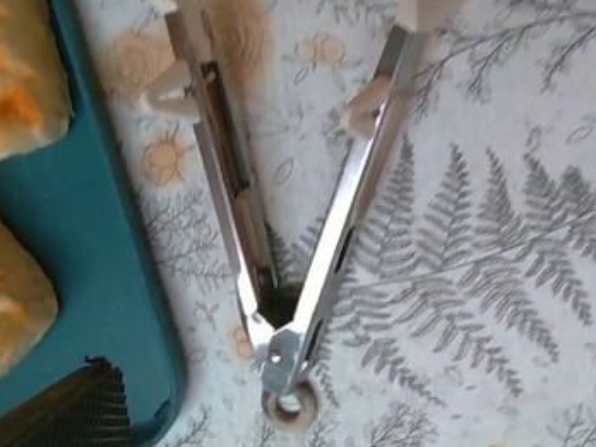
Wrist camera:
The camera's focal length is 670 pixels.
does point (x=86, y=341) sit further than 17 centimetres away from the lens Yep.
